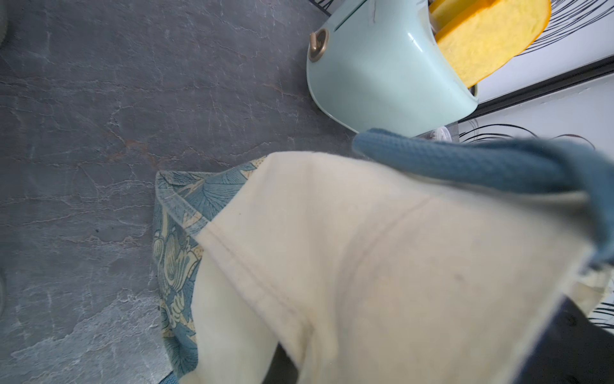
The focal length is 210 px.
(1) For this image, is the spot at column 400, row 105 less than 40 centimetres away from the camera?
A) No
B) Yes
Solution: B) Yes
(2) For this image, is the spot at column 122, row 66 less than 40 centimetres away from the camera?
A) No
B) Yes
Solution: B) Yes
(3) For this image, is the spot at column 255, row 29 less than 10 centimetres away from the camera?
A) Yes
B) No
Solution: B) No
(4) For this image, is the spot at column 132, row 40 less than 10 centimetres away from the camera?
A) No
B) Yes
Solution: A) No
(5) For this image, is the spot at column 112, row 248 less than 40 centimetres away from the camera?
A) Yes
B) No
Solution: A) Yes
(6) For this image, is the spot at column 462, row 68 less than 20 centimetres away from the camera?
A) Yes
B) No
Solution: B) No
